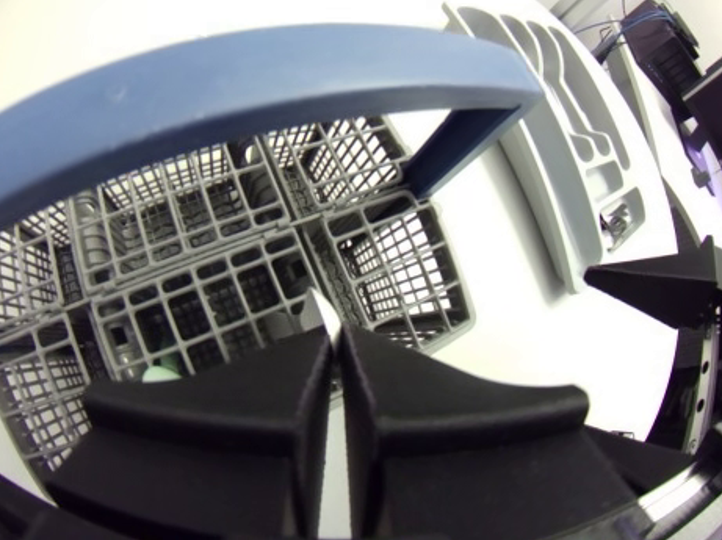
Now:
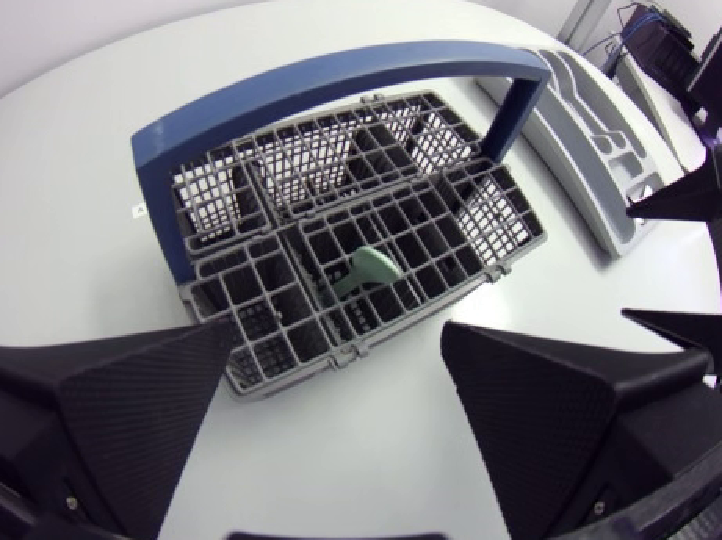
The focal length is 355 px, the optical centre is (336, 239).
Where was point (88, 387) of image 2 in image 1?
on the gripper
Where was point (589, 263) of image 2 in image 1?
[539, 294]
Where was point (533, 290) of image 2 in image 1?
hidden
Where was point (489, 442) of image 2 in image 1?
on the gripper
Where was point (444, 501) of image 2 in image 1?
out of view
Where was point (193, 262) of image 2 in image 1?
out of view
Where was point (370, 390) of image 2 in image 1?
hidden
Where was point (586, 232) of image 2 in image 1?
[542, 254]
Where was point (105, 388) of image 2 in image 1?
on the gripper
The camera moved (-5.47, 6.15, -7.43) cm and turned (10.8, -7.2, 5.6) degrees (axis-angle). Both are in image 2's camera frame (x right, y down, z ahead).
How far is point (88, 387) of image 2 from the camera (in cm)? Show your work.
Match in image 1: it moves with the camera, so can't triangulate
Depth by eye ≈ 4.4 cm
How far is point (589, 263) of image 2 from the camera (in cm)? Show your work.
Match in image 1: (539, 294)
Lens distortion: too large to triangulate
Depth by eye ≈ 35.3 cm
